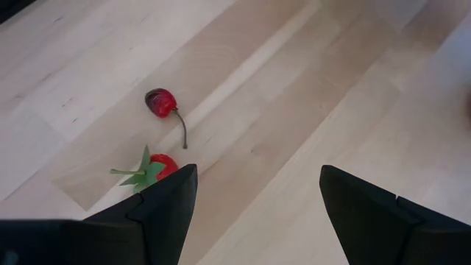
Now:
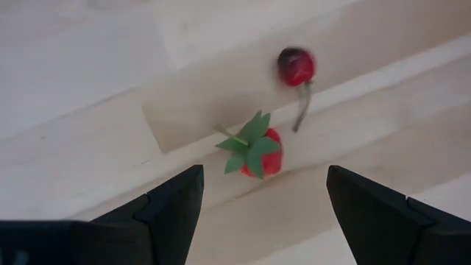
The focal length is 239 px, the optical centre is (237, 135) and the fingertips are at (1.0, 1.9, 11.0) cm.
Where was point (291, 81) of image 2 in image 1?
[160, 114]
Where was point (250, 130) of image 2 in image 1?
[144, 162]
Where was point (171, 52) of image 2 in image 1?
[60, 130]
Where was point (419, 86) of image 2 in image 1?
[262, 76]
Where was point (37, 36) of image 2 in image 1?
out of view
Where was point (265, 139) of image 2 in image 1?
[153, 164]
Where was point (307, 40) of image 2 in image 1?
[164, 80]
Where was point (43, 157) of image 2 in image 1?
out of view
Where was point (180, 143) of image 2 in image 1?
[97, 195]
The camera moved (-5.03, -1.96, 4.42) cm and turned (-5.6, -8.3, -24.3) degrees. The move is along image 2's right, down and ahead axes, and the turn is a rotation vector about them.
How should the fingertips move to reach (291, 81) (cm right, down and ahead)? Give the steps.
In image 1: (160, 114)
Lens distortion: small
With the camera's turn undone = (160, 114) rotated by (5.6, 8.3, 24.3) degrees = (215, 69)
Shift in x = 215 − 291 = -76 px
Pixels from centre = 215 − 237 = -22 px
Depth = (focal length × move right − pixels from centre × move ahead) / shift = (239 × (-5.03) − (-22) × 4.42) / (-76) = (-1202.17 − (-97.24)) / (-76) = -1104.93 / (-76) = 14.5 cm
Right of the camera = (x − centre x) × depth / focal length = (291 − 237) × 14.5 / 239 = 3.3 cm
Down from the camera = (y − centre y) × depth / focal length = (81 − 135) × 14.5 / 239 = -3.3 cm
From the fingertips = (right, down, depth) − fingertips = (3.3, -3.3, 14.5) − (1.0, 1.9, 11.0) = (2.3, -5.2, 3.5) cm
Between the fingers? no
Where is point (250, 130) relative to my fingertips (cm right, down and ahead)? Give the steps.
In image 1: (144, 162)
Lens distortion: small
With the camera's turn undone = (144, 162) rotated by (5.6, 8.3, 24.3) degrees = (183, 107)
Shift in x = 183 − 250 = -67 px
Pixels from centre = 183 − 237 = -54 px
Depth = (focal length × move right − pixels from centre × move ahead) / shift = (239 × (-5.03) − (-54) × 4.42) / (-67) = (-1202.17 − (-238.68)) / (-67) = -963.49 / (-67) = 14.4 cm
Right of the camera = (x − centre x) × depth / focal length = (250 − 237) × 14.4 / 239 = 0.8 cm
Down from the camera = (y − centre y) × depth / focal length = (130 − 135) × 14.4 / 239 = -0.3 cm
From the fingertips = (right, down, depth) − fingertips = (0.8, -0.3, 14.4) − (1.0, 1.9, 11.0) = (-0.2, -2.2, 3.4) cm
Between the fingers? no
